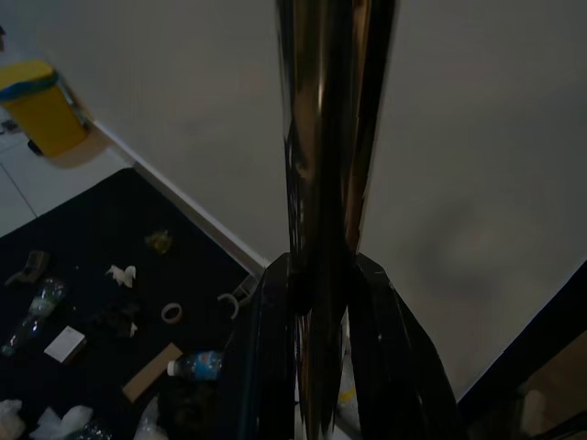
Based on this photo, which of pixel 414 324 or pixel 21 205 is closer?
pixel 414 324

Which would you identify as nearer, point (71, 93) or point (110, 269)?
point (110, 269)

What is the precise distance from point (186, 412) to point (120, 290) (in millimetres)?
352

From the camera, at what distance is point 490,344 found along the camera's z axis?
1.401 ft

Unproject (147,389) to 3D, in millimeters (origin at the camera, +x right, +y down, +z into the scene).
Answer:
(-291, 328, 734)

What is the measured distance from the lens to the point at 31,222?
3.360 ft

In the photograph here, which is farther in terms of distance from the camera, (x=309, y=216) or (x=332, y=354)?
(x=332, y=354)

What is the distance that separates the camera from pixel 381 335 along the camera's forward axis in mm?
69

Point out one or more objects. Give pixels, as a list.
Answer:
- rod [326,183]

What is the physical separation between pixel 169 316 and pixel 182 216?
11.19 inches

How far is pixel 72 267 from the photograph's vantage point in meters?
0.923

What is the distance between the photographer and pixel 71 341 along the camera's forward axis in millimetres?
790

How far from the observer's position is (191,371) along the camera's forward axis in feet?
2.337

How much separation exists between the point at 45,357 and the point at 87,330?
9.3 cm

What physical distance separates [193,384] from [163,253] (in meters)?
0.347

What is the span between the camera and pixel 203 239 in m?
0.947

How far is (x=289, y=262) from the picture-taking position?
92 mm

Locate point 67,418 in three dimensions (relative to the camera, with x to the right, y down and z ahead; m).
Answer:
(-0.427, 0.366, 0.696)
